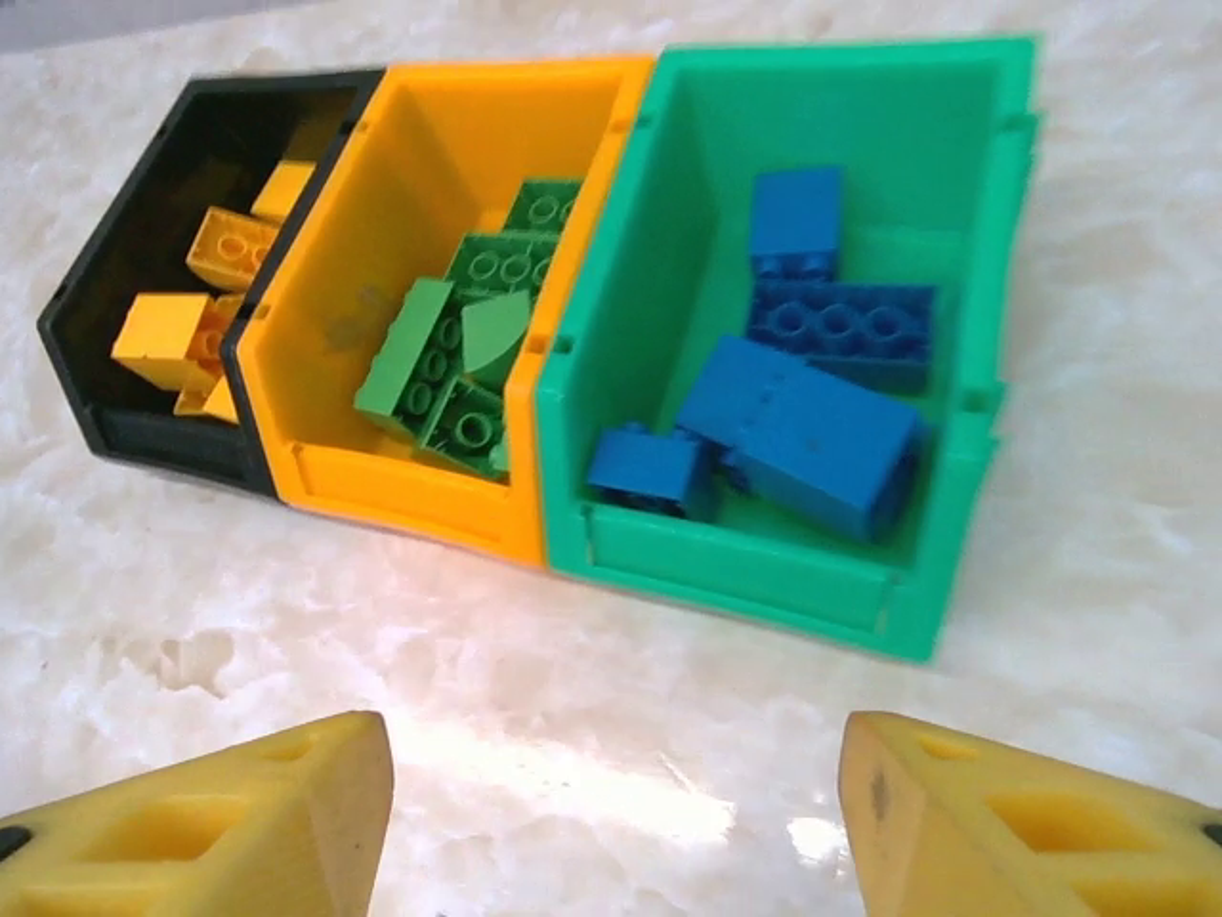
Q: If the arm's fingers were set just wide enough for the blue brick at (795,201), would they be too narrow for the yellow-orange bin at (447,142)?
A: yes
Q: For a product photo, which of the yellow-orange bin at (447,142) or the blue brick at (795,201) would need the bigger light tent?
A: the yellow-orange bin
